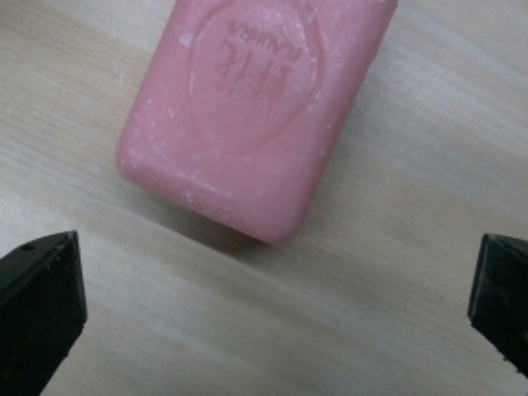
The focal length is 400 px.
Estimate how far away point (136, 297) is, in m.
0.133
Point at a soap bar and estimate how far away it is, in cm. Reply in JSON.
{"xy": [257, 110], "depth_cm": 9.9}
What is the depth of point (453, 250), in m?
0.128
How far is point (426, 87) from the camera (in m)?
0.125
